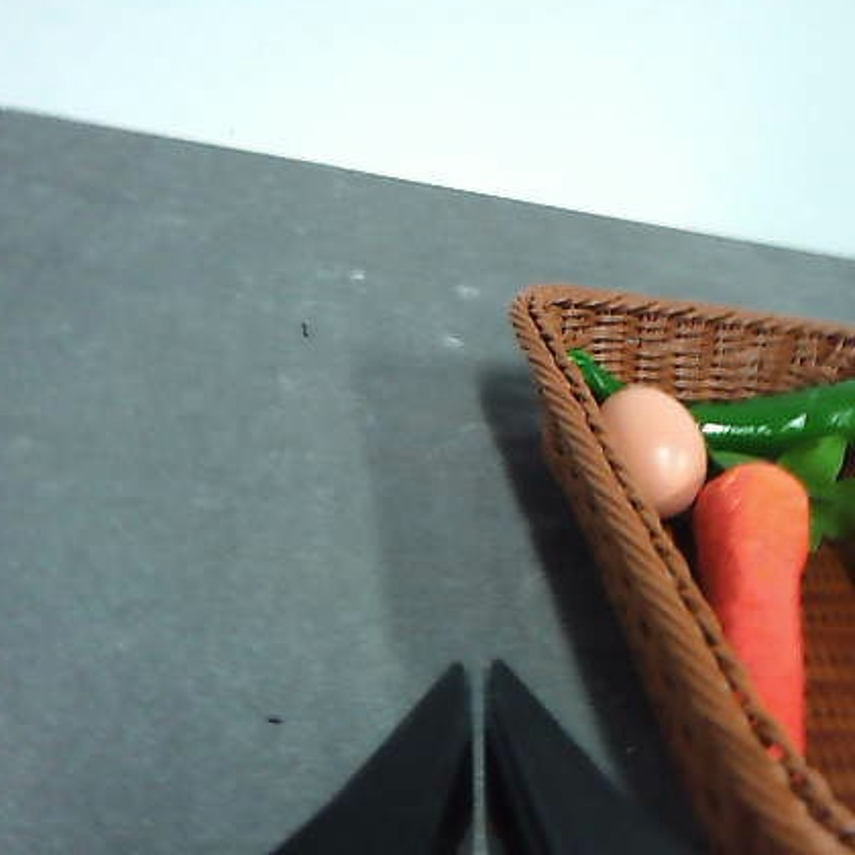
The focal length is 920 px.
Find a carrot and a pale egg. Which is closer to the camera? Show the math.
Carrot: at (754, 589), depth ≈ 30.0 cm
Pale egg: at (652, 450), depth ≈ 35.0 cm
Comparison: 30.0 < 35.0
Closer: carrot
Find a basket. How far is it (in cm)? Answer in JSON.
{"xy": [668, 711], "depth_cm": 26.3}
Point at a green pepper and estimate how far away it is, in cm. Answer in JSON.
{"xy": [821, 412], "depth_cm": 40.4}
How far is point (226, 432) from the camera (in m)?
0.38
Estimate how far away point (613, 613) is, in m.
0.34
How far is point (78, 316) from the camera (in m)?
0.43
